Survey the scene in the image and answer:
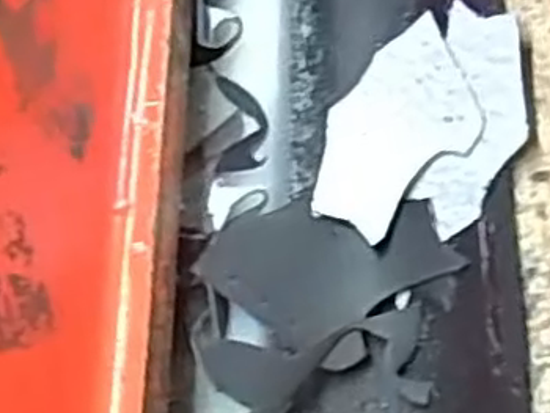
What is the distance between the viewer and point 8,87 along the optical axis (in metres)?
0.49

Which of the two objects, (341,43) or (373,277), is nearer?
(373,277)

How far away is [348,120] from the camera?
60.8 cm

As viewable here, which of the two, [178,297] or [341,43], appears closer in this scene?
[178,297]

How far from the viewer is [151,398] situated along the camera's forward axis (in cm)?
50.5

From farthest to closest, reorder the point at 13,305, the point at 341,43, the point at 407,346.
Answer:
the point at 341,43 → the point at 407,346 → the point at 13,305

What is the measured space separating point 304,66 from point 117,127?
14.3 centimetres

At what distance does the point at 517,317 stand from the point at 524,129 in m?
0.10

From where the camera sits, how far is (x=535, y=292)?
50.1 cm

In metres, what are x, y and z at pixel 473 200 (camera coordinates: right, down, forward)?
(0.109, -0.003, 0.537)

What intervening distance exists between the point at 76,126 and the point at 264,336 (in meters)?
0.15

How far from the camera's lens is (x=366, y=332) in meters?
0.54

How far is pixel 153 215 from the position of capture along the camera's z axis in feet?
1.78

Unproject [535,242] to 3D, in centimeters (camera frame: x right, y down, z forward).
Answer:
(13.6, 1.9, 51.3)

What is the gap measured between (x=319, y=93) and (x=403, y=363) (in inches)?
7.66

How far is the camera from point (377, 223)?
0.56 m

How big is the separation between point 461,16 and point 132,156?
0.21 m

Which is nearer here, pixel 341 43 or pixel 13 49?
pixel 13 49

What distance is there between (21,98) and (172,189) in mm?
104

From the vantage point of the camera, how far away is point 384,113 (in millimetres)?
596

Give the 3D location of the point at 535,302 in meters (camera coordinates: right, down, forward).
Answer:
(0.133, 0.049, 0.500)

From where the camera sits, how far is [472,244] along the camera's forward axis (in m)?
0.53

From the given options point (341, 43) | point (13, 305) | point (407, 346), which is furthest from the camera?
point (341, 43)
